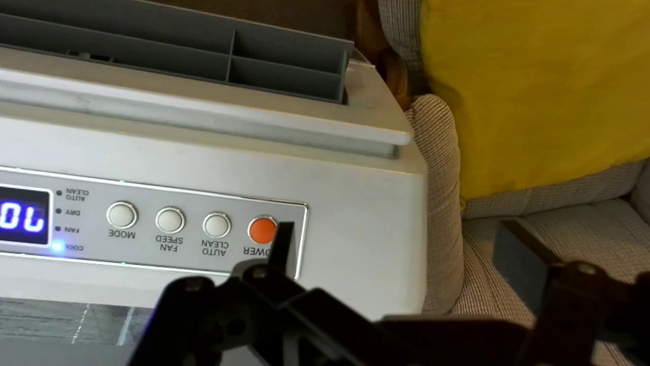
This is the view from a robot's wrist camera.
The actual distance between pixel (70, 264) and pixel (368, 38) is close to 56 centimeters.
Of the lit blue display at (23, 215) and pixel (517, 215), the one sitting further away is pixel (517, 215).
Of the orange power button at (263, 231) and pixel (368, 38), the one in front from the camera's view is the orange power button at (263, 231).
